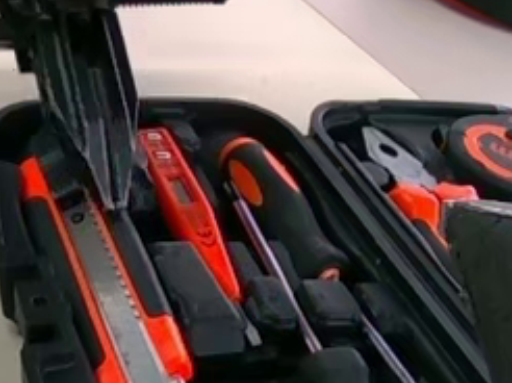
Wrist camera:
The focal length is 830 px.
the screwdriver handle @ <252, 169> broader than 0.34 inches
Return a boolean.
True
Depth estimate for the screwdriver handle @ <252, 169>, please. Give it in inches. No need to be exact. Say it as you would aloud.
Thirteen inches
